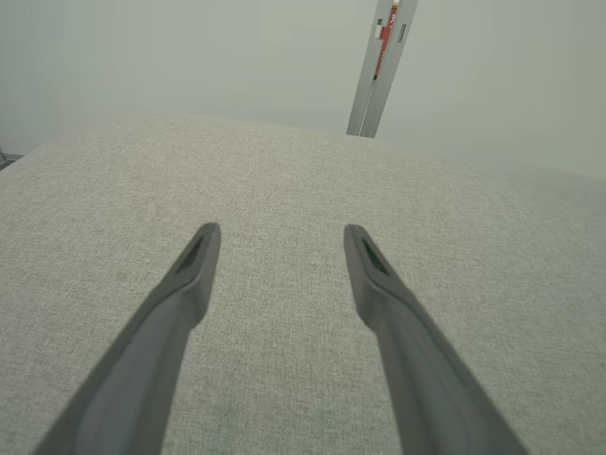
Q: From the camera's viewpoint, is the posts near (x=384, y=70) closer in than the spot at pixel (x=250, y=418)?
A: no
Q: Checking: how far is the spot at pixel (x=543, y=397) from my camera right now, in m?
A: About 0.191 m.
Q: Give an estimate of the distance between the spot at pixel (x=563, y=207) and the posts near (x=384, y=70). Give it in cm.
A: About 49.6 cm apart.
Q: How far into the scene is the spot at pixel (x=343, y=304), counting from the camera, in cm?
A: That's 21.4 cm.
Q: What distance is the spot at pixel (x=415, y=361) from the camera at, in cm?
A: About 6.6 cm from the camera.
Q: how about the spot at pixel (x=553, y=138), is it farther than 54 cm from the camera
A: yes
